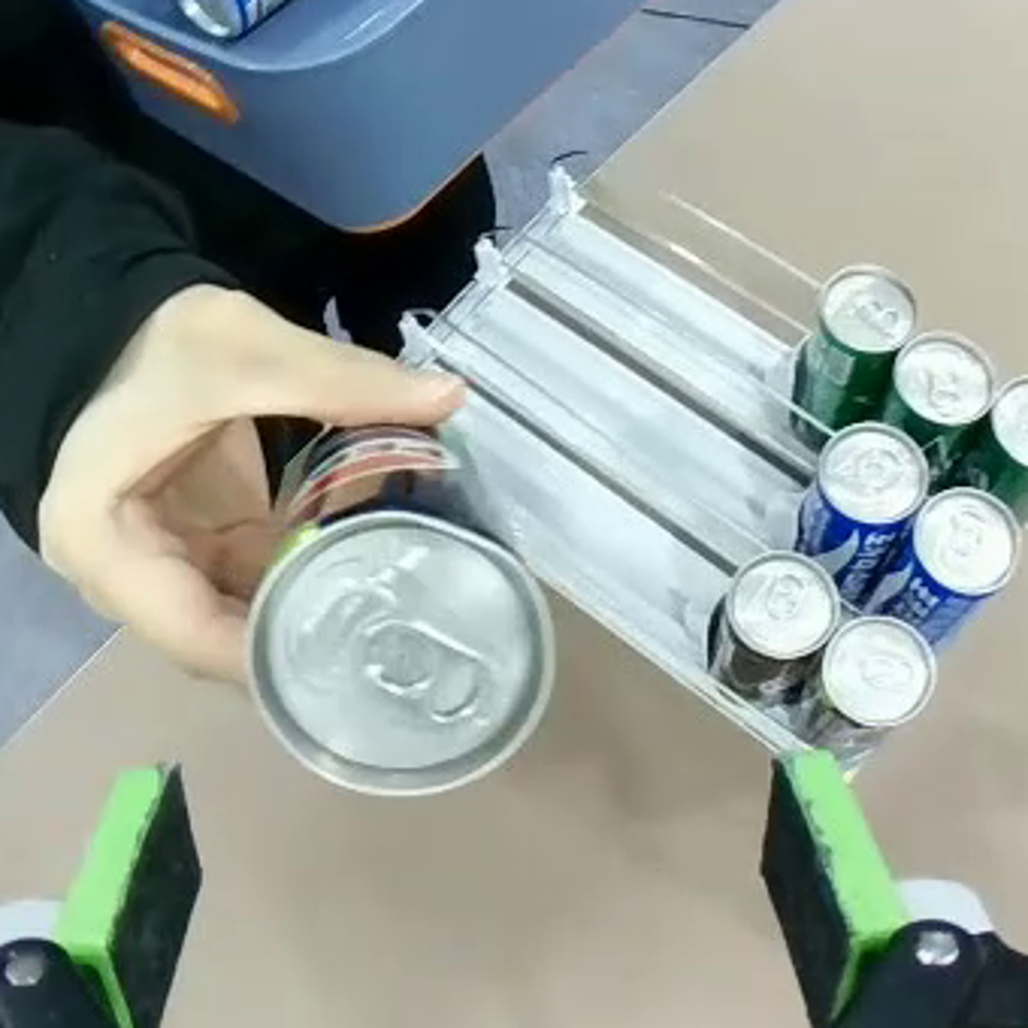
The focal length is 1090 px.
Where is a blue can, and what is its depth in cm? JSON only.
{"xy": [872, 479], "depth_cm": 48.4}
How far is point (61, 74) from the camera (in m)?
0.538
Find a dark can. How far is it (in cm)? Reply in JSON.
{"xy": [775, 615], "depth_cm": 48.0}
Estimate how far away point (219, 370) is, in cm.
26.2
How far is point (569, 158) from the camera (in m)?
1.941
